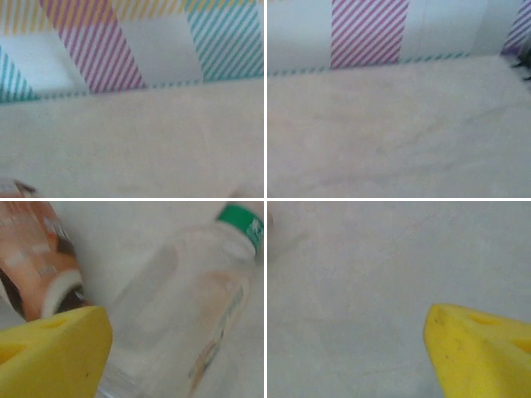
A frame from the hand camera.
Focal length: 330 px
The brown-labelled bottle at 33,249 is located 21 cm from the end effector's fingertips.
